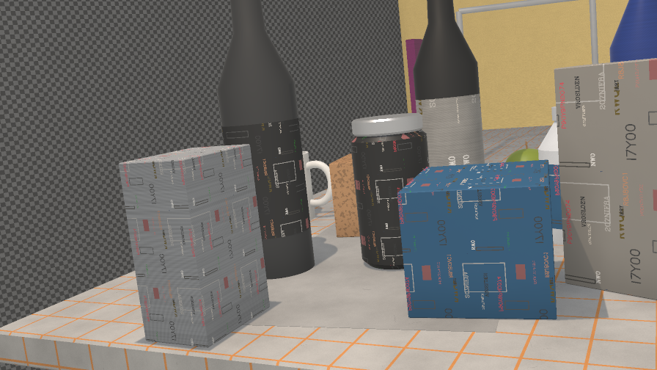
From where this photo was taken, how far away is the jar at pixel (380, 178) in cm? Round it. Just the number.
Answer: 61
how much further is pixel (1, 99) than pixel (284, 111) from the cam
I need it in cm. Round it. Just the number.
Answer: 201
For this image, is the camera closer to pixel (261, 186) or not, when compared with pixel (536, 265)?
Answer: Nope
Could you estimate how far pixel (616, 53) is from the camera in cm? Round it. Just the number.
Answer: 72
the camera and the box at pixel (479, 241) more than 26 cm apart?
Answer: Yep
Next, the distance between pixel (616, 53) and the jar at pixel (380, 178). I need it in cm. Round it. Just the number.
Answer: 32
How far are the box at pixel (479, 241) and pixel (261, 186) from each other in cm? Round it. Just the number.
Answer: 23
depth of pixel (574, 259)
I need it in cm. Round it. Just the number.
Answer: 52
